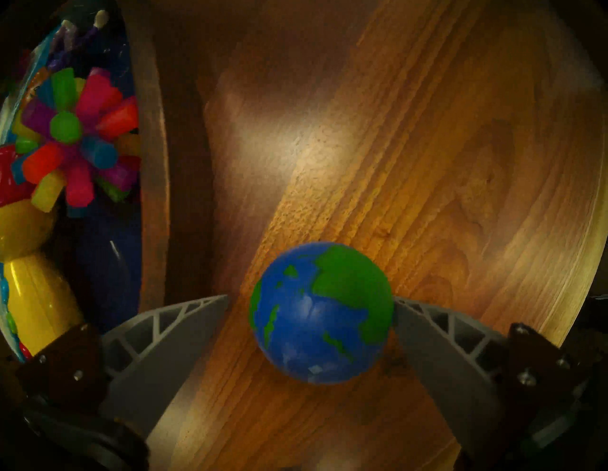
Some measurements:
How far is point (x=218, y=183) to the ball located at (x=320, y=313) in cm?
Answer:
about 10.2 centimetres
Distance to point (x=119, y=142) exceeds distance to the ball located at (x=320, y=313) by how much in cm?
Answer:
about 2.5 centimetres
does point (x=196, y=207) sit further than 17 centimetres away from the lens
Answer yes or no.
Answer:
no
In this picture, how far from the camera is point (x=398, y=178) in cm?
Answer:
about 13.0 centimetres
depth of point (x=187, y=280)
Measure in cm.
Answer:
about 12.0 centimetres
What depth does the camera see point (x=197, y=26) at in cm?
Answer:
about 12.5 centimetres
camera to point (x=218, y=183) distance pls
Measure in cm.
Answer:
about 13.7 centimetres
